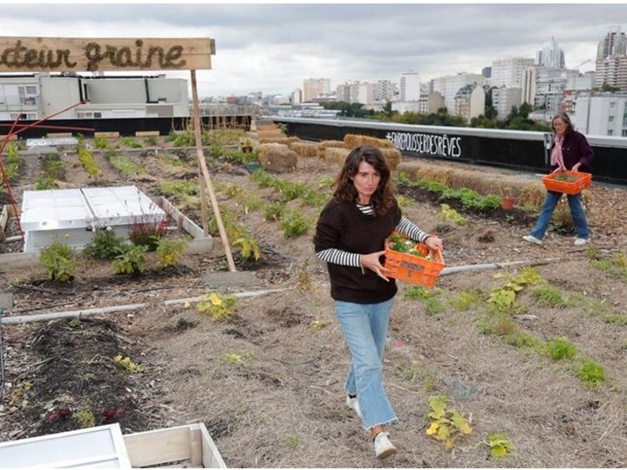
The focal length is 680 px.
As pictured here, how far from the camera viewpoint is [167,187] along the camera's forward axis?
1325cm

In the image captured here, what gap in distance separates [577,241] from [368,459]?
562 cm

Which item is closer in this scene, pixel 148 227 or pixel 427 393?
pixel 427 393

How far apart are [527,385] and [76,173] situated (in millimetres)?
14637

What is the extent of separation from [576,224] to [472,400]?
4692 mm

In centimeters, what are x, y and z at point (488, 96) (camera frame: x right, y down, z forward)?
(1110, -878, 4323)

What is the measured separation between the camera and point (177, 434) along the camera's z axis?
12.1 ft

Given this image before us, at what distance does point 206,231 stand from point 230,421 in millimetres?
4937

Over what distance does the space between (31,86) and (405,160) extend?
1460 inches

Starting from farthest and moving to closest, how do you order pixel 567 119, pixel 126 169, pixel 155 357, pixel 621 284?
pixel 126 169 → pixel 567 119 → pixel 621 284 → pixel 155 357

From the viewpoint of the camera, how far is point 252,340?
546 cm

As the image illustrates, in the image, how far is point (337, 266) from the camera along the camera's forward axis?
3512 mm

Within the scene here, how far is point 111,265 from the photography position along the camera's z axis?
7.80 metres

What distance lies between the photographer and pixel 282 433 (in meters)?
3.74

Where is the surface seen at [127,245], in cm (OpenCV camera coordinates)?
(-212, 12, 778)

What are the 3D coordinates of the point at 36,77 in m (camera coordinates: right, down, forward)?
(-18.91, -10.77, 46.52)

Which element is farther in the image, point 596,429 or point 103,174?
point 103,174

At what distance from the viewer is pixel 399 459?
361 cm

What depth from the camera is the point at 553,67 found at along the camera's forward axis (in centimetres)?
4204

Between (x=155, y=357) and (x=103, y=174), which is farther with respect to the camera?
(x=103, y=174)

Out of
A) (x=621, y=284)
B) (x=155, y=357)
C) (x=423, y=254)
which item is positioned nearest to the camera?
(x=423, y=254)

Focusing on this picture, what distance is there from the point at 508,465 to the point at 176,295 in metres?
4.03

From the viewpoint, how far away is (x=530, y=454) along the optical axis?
3598 millimetres
